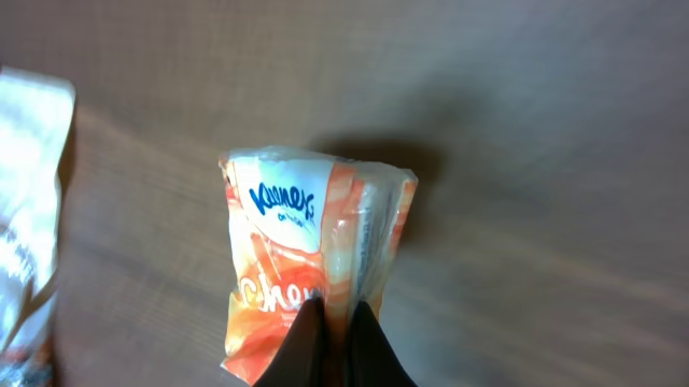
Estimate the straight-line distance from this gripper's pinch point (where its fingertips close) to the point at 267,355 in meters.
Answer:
0.03

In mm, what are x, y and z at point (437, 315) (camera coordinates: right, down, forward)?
(40, 52, 146)

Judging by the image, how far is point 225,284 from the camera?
0.17 m

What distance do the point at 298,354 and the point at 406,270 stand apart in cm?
9.0

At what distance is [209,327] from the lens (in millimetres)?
180

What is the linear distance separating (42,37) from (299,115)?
0.15m

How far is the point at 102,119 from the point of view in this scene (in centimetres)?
17.8

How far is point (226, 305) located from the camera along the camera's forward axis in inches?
6.90

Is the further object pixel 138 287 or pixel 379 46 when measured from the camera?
pixel 138 287

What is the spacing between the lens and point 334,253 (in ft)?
0.27

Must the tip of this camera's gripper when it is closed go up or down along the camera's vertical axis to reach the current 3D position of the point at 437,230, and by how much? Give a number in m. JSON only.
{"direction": "up", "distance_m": 0.019}

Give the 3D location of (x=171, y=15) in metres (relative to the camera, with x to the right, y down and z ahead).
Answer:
(-0.078, -0.081, 0.158)

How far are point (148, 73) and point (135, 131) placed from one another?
0.03 meters

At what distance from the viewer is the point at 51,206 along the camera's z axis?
0.620 ft

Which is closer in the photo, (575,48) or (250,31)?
(575,48)

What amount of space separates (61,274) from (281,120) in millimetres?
169

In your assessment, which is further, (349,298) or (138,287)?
(138,287)

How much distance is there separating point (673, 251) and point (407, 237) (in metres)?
0.09

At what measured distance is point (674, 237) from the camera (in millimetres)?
119

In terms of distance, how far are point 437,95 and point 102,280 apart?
203 mm

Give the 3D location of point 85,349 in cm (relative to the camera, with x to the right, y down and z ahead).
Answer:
(-15.5, 9.6, 20.9)

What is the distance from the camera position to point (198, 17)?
155 millimetres

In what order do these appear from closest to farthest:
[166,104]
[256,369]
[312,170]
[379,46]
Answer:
[312,170] < [256,369] < [379,46] < [166,104]

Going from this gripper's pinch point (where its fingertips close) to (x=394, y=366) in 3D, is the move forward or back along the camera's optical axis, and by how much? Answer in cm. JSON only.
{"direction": "back", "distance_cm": 3.5}

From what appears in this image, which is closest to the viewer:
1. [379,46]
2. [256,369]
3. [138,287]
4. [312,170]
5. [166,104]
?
[312,170]

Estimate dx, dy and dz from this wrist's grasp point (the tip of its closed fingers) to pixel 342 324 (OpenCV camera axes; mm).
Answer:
(1, -5, -15)

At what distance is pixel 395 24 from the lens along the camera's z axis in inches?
5.24
